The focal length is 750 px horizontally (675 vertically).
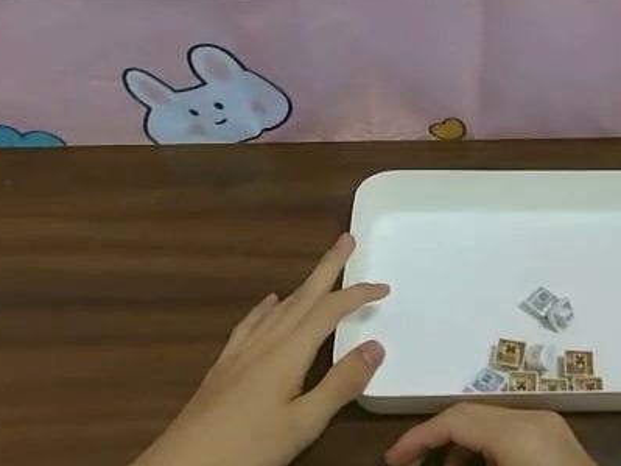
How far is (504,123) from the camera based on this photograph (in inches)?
23.26

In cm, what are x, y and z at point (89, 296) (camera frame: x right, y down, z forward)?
(-13.9, 4.3, 54.6)

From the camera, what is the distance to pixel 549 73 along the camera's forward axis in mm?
543

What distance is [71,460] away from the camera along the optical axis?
48.6 cm

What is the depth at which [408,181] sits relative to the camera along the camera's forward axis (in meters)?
0.54

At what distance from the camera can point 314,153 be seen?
63.4 centimetres

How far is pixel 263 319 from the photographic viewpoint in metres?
0.49

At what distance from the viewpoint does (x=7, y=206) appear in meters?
0.62

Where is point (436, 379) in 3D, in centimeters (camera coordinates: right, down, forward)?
(7.8, 9.8, 46.8)

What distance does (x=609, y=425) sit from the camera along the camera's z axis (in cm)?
42.7

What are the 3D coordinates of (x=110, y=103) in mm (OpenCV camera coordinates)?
(-152, -114, 620)

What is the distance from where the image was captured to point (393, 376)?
474mm

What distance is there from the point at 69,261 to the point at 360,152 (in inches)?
8.92

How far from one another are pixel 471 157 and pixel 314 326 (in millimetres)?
237
